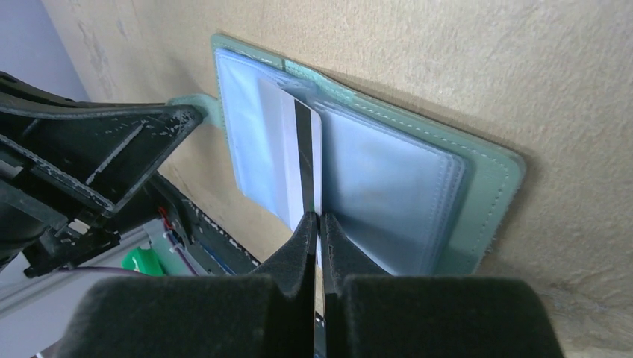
**Compare the depth of the surface at [101, 203] and the surface at [171, 77]. Which is farther?**
surface at [171, 77]

**If I drew a straight line from the surface at [259, 258] to the surface at [171, 77], how long would it be? Measure in mm. Digits only.**
164

**distance from camera to the surface at [599, 88]? Measure in mm. Digits only.**
70

**From the camera, how far is the surface at [515, 133]? Measure in mm. Digits only.**
87

**Length of the straight line joining the surface at [609, 323] and the surface at [515, 133]? Measure in mm. Digits only.**
61

**Does the surface at [609, 323] appear deeper in the image than the surface at [239, 126]? Yes or no?**
No.

